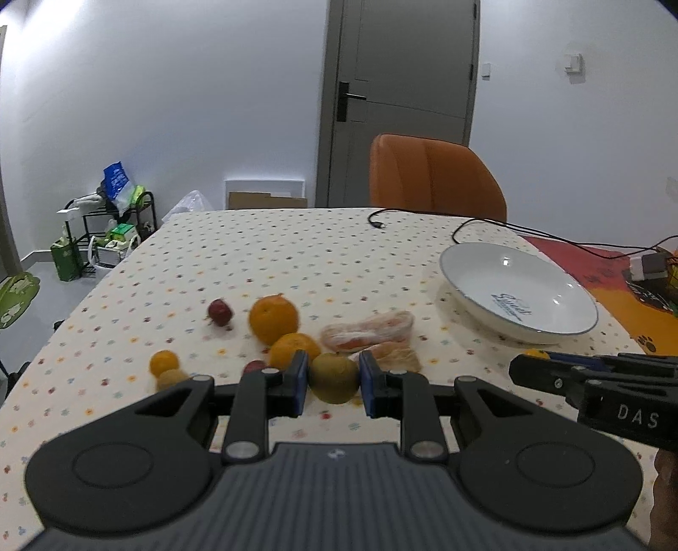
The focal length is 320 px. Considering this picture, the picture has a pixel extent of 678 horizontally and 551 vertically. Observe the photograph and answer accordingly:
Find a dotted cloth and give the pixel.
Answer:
(276, 250)

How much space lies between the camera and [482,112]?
4.725ft

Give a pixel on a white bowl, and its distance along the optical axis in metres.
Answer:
(519, 293), 0.357 metres

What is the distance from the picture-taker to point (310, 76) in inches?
55.59

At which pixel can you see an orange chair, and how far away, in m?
(437,178), 0.784 m

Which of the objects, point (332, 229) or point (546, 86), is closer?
point (332, 229)

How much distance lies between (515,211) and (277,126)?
1286mm

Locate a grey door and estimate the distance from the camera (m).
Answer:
[403,102], 1.513 m

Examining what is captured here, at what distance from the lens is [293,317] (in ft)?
0.83

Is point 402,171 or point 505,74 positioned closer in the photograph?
point 402,171

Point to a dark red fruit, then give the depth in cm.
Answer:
(220, 313), 26.7 cm

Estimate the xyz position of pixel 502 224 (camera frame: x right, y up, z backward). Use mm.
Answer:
(370, 132, -629)

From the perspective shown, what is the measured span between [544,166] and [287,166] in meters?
1.30

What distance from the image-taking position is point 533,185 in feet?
3.70

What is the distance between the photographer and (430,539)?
3.5cm

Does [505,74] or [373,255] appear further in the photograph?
[505,74]

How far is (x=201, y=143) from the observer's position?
1.52m

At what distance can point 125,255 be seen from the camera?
1.37m

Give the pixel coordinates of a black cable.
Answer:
(481, 219)

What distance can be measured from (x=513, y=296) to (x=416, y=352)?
180 mm

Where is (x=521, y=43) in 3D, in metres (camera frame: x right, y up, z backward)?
(0.876, 1.139, -0.976)

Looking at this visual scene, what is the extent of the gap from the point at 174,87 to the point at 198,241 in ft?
5.03

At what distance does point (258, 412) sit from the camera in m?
0.08
